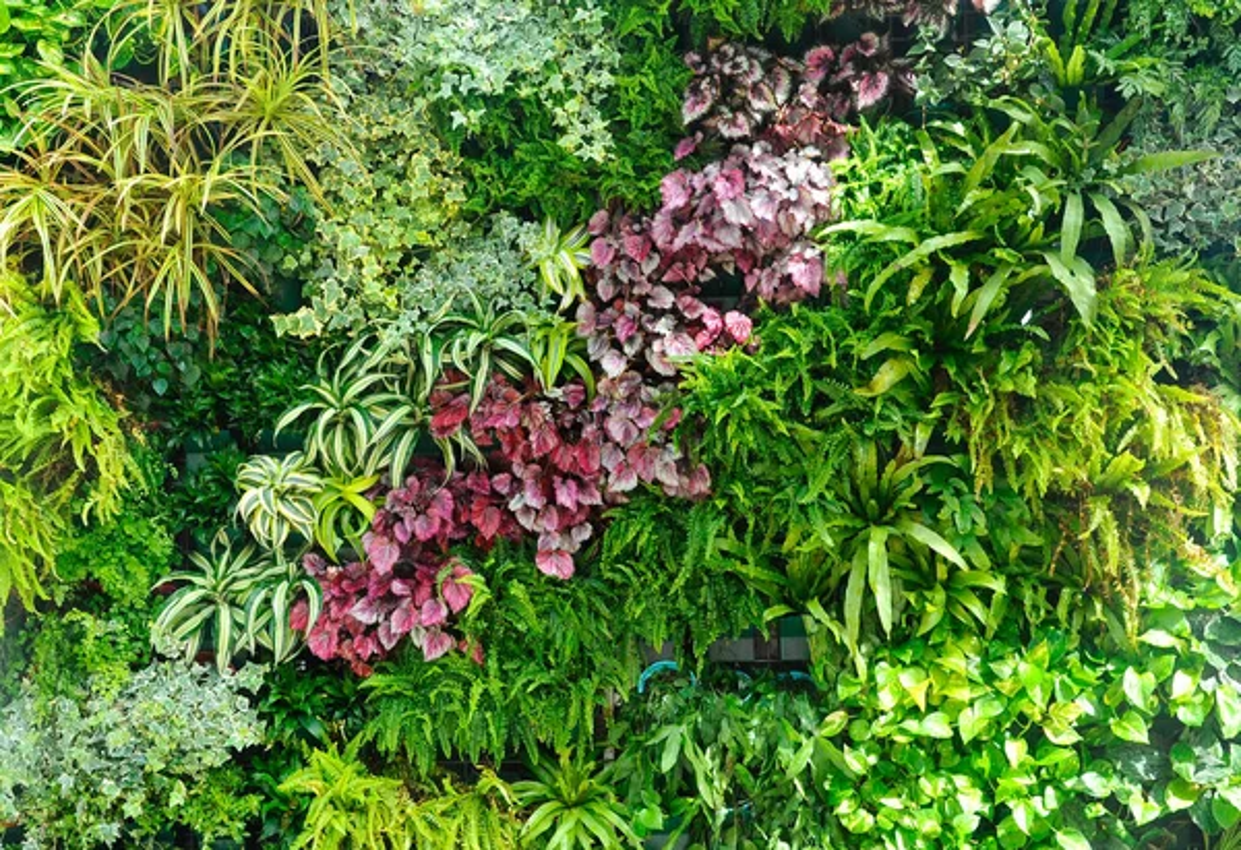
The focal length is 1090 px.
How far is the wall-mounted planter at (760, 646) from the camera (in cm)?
328.7
